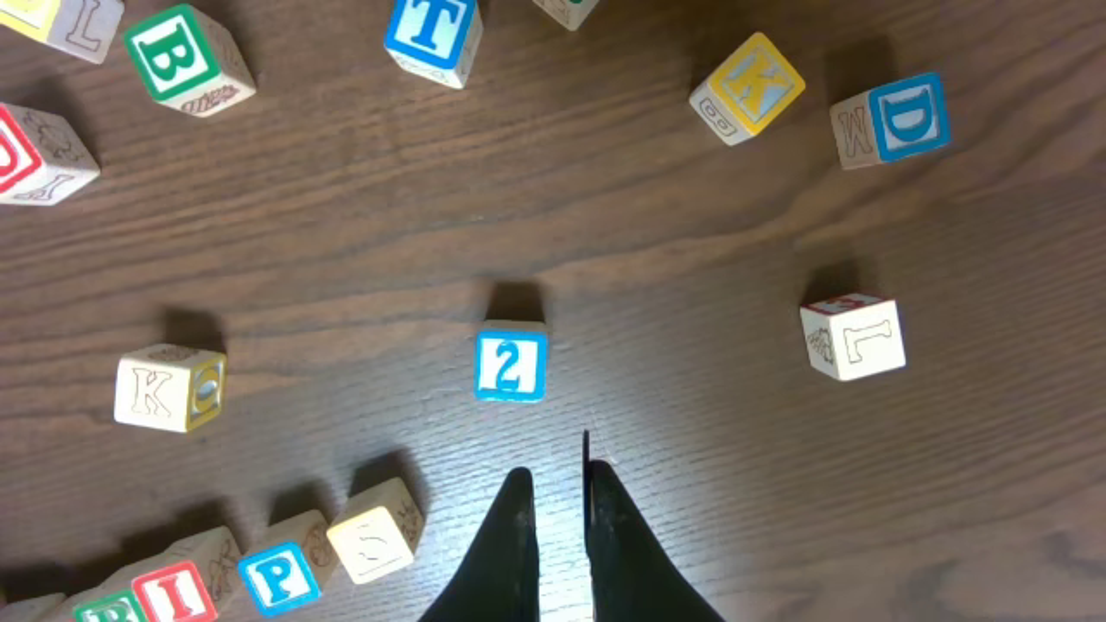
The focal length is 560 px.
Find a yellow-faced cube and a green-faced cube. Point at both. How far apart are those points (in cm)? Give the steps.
Yellow-faced cube: at (754, 85), depth: about 22.4 cm
Green-faced cube: at (182, 49), depth: about 21.7 cm
Gap across the image: about 22.6 cm
Depth gap = 22.4 - 21.7 = 0.7 cm
Total distance = sqrt(gap across the image^2 + depth gap^2) = sqrt(22.6^2 + 0.7^2) = 22.6 cm
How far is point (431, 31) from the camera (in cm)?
21.8
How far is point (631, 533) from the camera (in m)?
0.069
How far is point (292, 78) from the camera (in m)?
0.249
